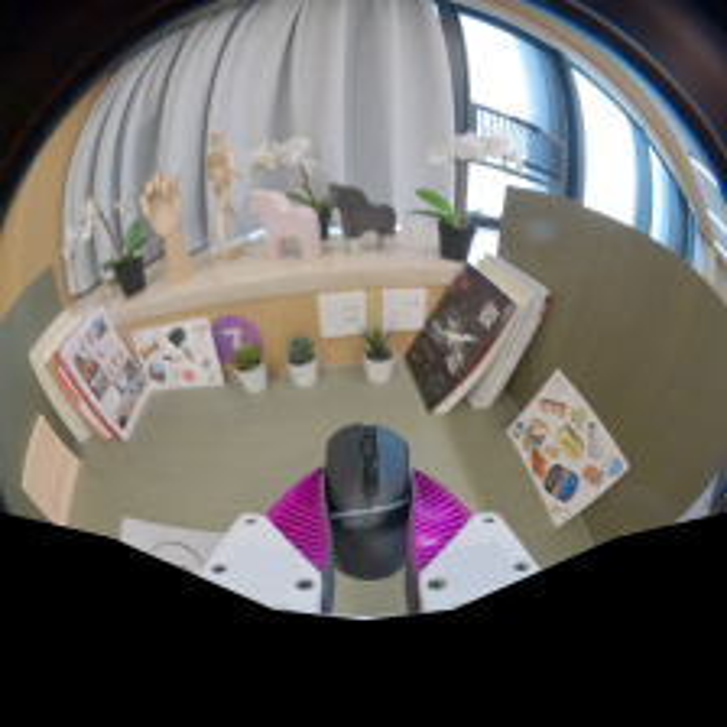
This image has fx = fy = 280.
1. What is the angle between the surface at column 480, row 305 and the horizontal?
65°.
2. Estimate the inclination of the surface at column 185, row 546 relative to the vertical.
90°.
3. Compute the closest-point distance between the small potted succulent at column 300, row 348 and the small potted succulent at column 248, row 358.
2.1 in.
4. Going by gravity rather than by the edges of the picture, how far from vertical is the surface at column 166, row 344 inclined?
10°.
